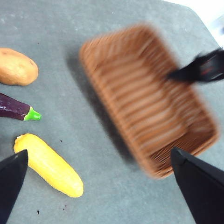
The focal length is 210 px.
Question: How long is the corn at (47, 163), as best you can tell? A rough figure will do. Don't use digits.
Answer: One hundred thirty-six millimetres

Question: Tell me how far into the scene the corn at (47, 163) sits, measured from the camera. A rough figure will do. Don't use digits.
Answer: Three hundred twenty-one millimetres

